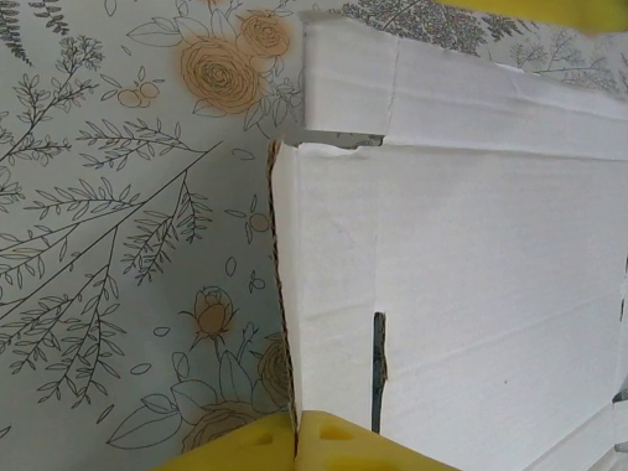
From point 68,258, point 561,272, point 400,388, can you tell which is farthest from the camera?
point 561,272

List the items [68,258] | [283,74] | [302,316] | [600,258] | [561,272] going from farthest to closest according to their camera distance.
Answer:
[283,74], [600,258], [561,272], [68,258], [302,316]

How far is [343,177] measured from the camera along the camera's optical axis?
110mm

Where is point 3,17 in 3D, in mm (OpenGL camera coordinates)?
(-128, 89, -194)

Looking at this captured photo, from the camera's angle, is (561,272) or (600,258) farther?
(600,258)

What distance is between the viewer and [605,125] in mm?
202

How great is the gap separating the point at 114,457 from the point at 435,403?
0.352 feet

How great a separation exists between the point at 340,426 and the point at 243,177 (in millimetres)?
155

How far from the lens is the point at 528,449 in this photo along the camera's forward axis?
19.2 cm

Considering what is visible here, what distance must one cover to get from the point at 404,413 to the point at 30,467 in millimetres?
118

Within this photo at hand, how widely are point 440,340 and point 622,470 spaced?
0.584ft

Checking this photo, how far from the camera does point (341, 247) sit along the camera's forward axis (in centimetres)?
11.2

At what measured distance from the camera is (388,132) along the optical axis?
0.390ft

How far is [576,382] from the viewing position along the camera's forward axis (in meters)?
0.218

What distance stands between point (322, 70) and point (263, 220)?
123 millimetres

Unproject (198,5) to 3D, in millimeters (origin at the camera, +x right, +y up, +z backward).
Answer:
(-58, 116, -245)

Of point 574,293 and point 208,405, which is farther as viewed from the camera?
point 574,293

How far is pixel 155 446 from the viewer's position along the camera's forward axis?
0.531ft

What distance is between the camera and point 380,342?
128mm

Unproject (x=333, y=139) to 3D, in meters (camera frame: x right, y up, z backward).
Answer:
(0.004, 0.021, -0.108)

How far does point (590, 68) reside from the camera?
419 mm

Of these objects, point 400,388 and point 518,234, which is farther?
point 518,234

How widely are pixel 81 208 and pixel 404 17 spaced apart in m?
0.244
